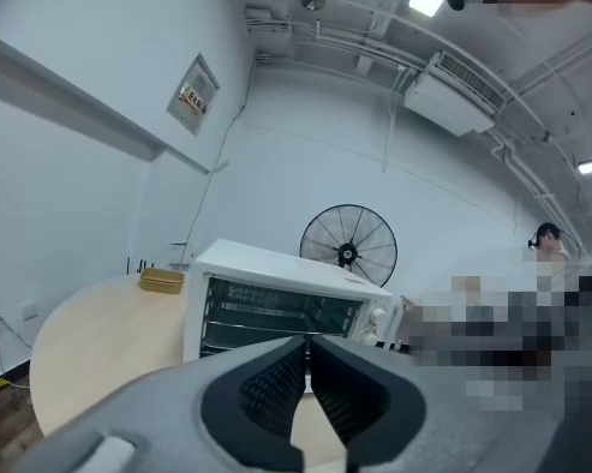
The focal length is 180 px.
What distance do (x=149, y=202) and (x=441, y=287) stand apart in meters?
3.19

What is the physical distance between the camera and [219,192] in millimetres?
1861

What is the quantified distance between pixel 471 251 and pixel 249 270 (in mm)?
2886

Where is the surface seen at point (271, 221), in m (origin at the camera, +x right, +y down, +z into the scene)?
(-0.248, -0.156, 1.864)

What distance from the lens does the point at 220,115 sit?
163.9 centimetres

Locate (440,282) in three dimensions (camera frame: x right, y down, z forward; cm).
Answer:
(180.1, 56.6, 184.2)

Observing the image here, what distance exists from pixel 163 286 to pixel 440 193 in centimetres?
268.7

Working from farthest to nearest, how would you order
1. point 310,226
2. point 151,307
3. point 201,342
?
point 310,226 > point 151,307 > point 201,342

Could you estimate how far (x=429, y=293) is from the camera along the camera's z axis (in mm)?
1847

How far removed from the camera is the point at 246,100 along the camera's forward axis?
6.206ft

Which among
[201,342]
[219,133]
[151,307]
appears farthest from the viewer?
[219,133]

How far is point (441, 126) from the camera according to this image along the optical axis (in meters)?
1.83

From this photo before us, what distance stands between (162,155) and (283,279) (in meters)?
1.53

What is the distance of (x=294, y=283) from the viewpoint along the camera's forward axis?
311 mm

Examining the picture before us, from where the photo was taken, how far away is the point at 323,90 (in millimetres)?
1864

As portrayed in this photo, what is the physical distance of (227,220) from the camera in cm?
185.7

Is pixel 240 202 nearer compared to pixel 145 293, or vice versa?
pixel 145 293

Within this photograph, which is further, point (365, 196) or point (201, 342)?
point (365, 196)

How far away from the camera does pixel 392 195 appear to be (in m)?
1.85

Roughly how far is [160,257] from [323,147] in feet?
6.49

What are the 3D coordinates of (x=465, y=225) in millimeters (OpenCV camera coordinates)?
(2216, -182, 1834)
